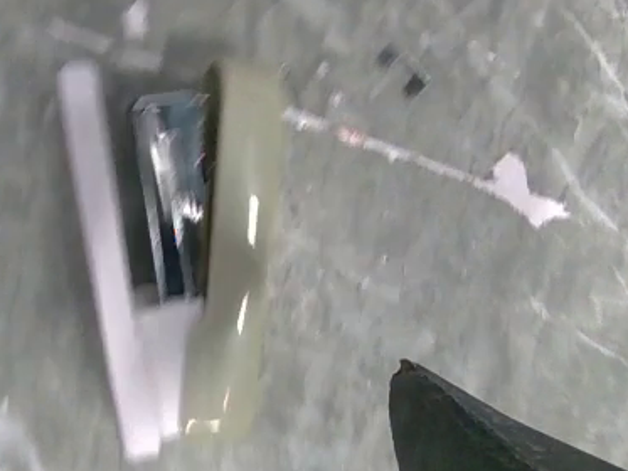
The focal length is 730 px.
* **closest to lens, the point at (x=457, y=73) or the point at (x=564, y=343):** the point at (x=457, y=73)
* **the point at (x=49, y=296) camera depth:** 0.197 m
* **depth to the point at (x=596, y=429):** 0.281 m
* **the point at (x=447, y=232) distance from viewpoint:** 0.239 m
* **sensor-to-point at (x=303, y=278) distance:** 0.224 m
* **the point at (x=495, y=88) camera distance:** 0.234 m
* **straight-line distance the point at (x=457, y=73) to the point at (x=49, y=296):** 0.137 m
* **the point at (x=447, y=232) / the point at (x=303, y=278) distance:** 0.049 m
